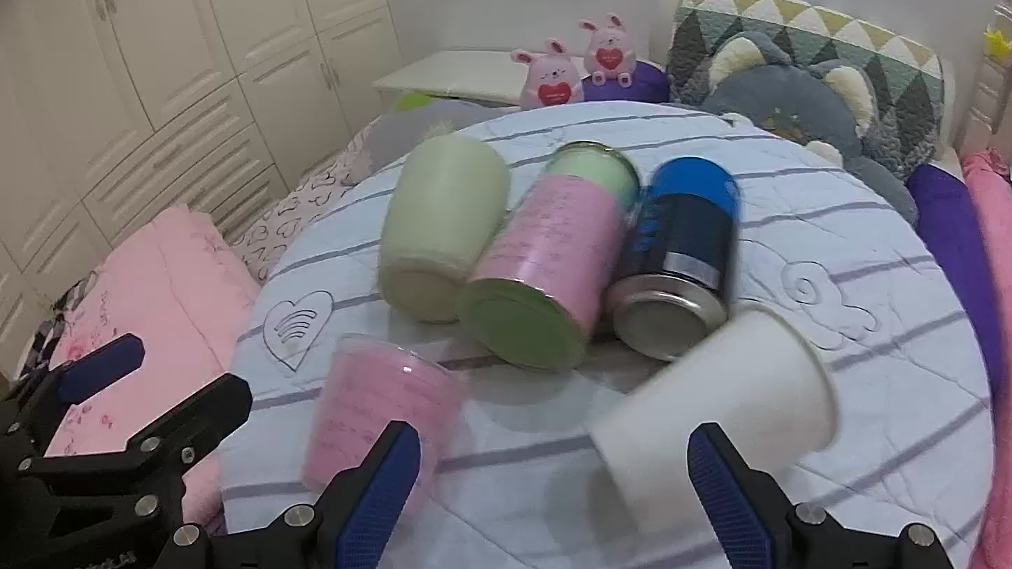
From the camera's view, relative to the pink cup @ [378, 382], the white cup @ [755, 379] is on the right.
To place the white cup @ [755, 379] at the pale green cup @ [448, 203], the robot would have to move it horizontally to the left in the image.
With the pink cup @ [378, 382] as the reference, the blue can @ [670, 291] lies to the right in the picture.
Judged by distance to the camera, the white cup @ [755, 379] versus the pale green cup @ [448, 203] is closer.
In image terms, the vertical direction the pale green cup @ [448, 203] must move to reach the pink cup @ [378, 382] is down.
